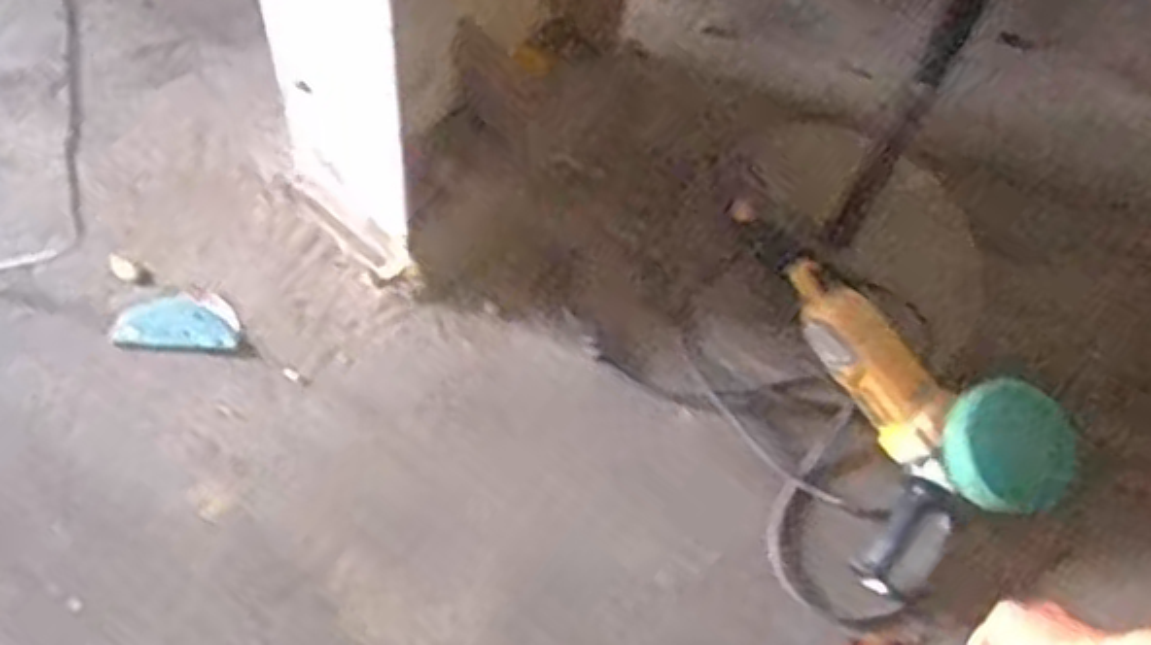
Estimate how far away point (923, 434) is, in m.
1.392
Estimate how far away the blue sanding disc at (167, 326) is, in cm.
152.3
